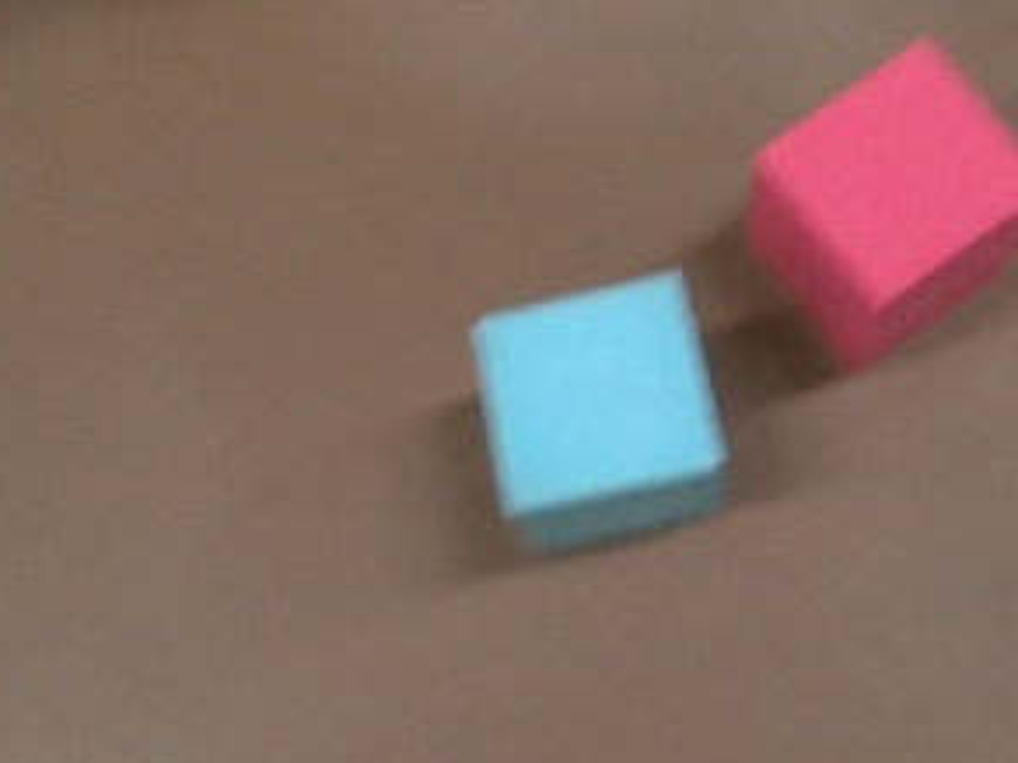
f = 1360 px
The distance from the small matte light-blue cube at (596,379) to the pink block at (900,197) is 101mm.
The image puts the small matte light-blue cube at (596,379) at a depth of 387mm.
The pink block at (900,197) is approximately 80mm in width.
